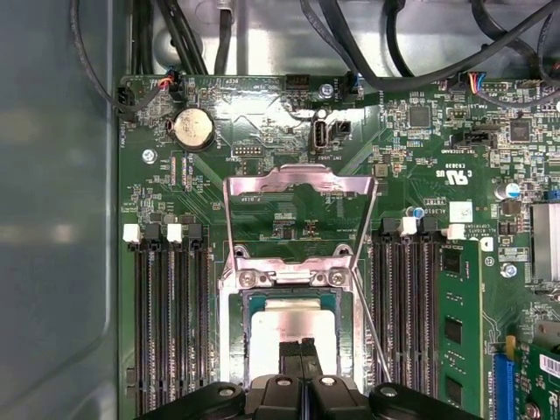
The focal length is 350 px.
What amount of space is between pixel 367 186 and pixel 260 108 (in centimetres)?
7.9

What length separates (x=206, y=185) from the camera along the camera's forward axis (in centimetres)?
18.4

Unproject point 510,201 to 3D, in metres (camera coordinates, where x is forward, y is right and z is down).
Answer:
(0.188, 0.127, -0.007)

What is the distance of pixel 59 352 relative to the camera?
13.3 cm

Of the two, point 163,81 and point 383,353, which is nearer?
point 163,81

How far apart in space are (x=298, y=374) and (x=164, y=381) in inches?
3.61

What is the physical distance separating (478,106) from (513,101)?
0.81 inches

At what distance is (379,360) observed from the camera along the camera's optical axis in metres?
0.183

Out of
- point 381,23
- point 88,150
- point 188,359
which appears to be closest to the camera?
point 88,150

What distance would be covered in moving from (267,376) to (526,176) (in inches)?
7.06

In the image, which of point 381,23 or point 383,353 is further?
point 381,23

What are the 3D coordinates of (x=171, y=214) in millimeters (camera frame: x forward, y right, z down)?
(182, -56, 1)

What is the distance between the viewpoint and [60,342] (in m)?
0.134

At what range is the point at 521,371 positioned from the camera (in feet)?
0.567

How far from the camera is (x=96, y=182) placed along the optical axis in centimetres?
16.5

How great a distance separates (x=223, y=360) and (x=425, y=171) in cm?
14.8

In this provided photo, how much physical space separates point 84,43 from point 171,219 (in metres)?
0.090

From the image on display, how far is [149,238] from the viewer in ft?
0.544

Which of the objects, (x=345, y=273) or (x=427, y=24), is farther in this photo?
(x=427, y=24)

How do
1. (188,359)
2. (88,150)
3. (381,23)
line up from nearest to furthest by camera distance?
(88,150) < (188,359) < (381,23)

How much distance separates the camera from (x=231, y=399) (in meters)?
0.096

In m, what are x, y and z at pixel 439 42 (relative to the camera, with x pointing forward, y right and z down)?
(0.206, 0.097, -0.102)

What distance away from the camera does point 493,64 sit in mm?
206
